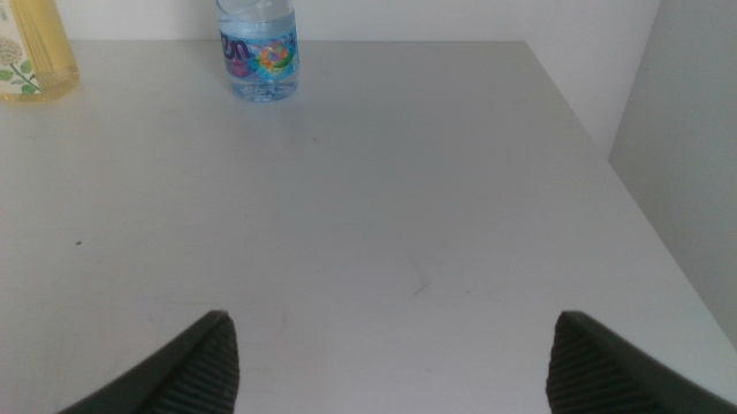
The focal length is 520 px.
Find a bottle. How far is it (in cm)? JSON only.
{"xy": [257, 21], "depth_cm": 43.6}
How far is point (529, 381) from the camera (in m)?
0.252
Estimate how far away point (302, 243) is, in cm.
32.9
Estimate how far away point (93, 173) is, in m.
0.387
